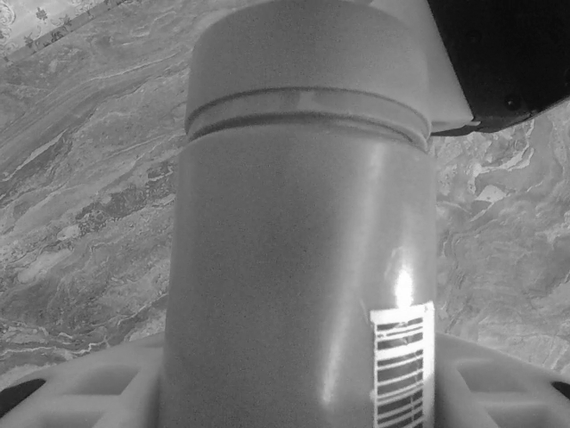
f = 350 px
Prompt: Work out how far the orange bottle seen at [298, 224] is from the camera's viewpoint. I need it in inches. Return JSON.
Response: {"value_in": 2.1}

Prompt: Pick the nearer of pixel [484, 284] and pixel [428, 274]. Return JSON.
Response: {"value": "pixel [428, 274]"}

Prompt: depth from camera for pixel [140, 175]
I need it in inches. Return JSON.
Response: {"value_in": 12.7}

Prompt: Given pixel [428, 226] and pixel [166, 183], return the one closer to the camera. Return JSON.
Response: {"value": "pixel [428, 226]"}

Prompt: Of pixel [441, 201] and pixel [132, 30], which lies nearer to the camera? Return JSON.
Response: {"value": "pixel [441, 201]"}

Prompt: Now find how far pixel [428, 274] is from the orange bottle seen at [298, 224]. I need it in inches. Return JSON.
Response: {"value_in": 1.0}

